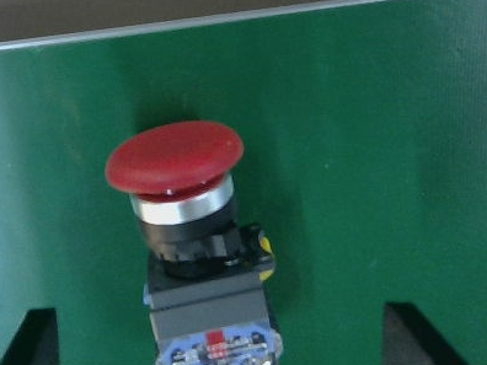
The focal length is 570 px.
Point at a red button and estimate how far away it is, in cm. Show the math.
Location: (174, 157)
Edge pixels: (106, 173), (241, 144)
Apparent size = √((241 − 106)² + (173 − 144)²) = 138 px
Actual size ≈ 3.9 cm
Distance from the camera = focal length × actual size ÷ apparent size = 570 × 3.9 ÷ 138 = 16.1 cm
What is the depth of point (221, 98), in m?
0.18
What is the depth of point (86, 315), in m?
0.19
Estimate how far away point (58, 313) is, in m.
0.19
